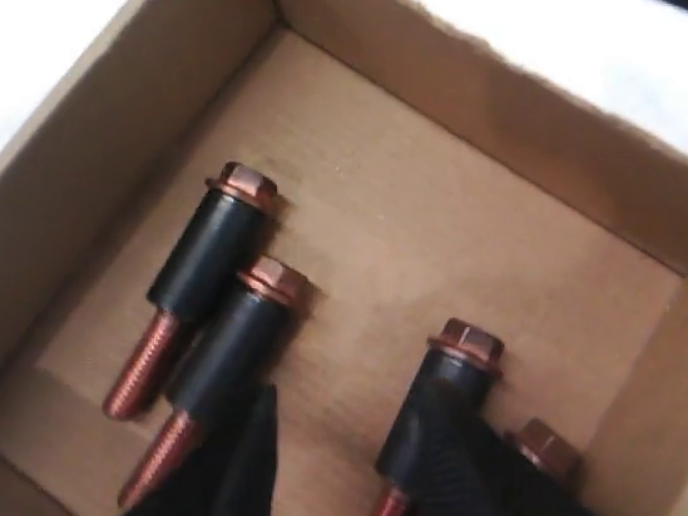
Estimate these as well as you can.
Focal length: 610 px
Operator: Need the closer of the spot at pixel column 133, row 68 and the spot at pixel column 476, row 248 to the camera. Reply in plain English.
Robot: Of the two, the spot at pixel column 133, row 68 and the spot at pixel column 476, row 248, the one nearest the camera is the spot at pixel column 133, row 68.
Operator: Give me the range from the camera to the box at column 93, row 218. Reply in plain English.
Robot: The depth of the box at column 93, row 218 is 166 millimetres.
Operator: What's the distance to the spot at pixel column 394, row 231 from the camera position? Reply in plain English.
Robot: The distance from the camera to the spot at pixel column 394, row 231 is 175 millimetres.
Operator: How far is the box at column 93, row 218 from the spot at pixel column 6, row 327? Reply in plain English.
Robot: The distance of the box at column 93, row 218 from the spot at pixel column 6, row 327 is about 36 millimetres.
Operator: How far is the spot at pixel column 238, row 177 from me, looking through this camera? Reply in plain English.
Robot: The distance from the camera to the spot at pixel column 238, row 177 is 164 millimetres.
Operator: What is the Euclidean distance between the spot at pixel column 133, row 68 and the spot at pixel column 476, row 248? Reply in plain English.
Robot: The Euclidean distance from the spot at pixel column 133, row 68 to the spot at pixel column 476, row 248 measures 101 millimetres.
